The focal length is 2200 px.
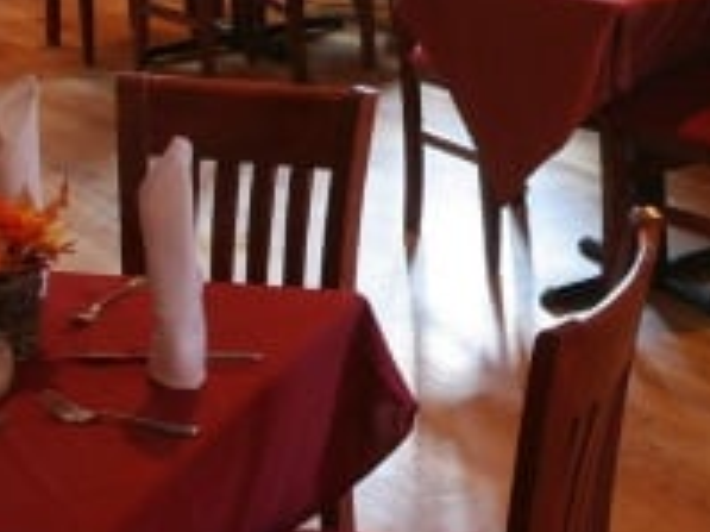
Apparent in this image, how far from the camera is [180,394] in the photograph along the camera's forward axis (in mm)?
2226

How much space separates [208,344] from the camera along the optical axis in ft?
7.71

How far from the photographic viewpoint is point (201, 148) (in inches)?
111

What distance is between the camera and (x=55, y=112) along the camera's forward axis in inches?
243

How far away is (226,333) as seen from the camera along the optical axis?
2.38 m

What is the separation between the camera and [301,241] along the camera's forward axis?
110 inches

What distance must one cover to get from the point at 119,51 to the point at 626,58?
3113 mm

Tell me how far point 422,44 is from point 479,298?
0.53 meters

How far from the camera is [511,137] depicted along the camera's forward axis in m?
4.21

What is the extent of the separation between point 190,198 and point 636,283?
546 mm

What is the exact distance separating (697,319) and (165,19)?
121 inches

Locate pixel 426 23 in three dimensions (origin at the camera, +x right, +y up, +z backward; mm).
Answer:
(145, 487, -4429)

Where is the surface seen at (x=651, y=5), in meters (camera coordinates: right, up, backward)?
(0.54, 0.48, -3.99)

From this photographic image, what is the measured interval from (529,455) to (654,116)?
7.82 feet

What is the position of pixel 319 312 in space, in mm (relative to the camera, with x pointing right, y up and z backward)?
(-38, -51, -2437)

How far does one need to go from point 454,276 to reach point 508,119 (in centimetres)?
50

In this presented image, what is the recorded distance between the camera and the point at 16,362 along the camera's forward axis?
2319 millimetres

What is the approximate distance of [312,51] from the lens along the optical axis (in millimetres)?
6851
